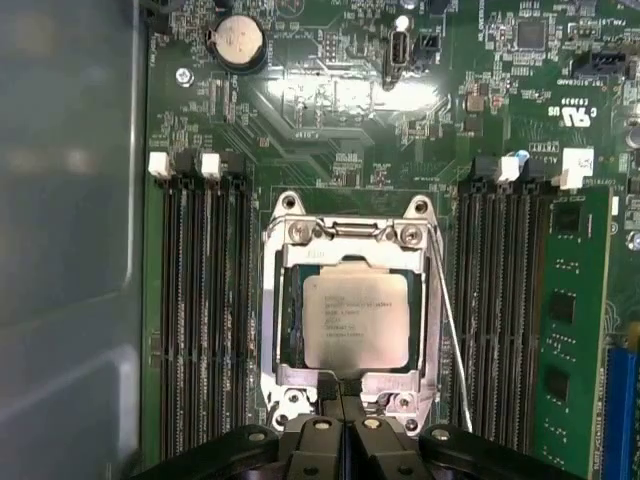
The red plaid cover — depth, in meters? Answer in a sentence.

I don't see any red plaid cover in this image.

Give a pixel on a coin battery, and its distance along the optical axis in meters.

(235,38), 0.162 metres

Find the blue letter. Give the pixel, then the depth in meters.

There isn't a blue letter in this view.

Seen from the camera, which is farther off, pixel (130,250) or pixel (45,135)? Answer in a sentence.

Given pixel (130,250) and pixel (45,135), the farther one from the lens is pixel (130,250).

